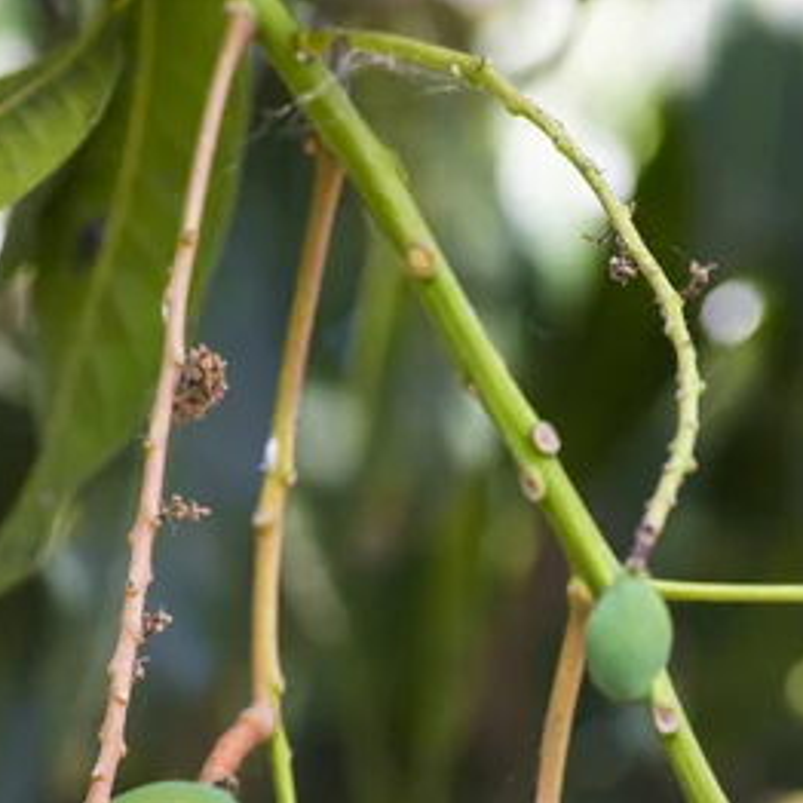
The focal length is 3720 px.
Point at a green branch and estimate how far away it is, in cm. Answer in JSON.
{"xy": [614, 219], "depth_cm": 89.3}
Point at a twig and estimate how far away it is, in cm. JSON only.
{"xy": [280, 488], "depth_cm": 96.8}
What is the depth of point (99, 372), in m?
1.135
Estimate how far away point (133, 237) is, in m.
1.131
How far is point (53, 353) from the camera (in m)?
1.145
